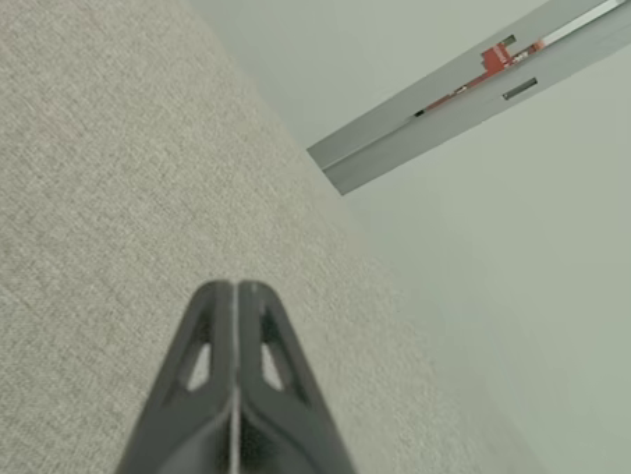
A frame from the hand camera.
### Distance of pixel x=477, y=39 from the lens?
It's roughly 0.726 m from the lens.

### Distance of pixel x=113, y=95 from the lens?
It's roughly 0.275 m from the lens.

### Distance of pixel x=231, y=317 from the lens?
It's roughly 0.092 m from the lens.

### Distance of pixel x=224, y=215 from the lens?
It's roughly 0.308 m from the lens.

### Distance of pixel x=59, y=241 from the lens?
It's roughly 0.210 m from the lens.

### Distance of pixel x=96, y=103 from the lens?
It's roughly 0.261 m from the lens.

